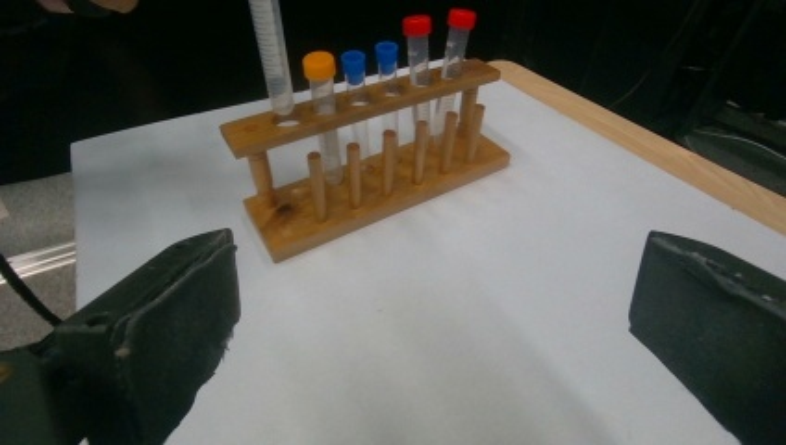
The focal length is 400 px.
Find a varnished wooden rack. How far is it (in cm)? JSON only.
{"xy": [306, 212], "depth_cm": 32.1}
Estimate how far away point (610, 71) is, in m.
1.379
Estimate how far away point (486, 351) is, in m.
0.251
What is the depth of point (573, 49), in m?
1.419
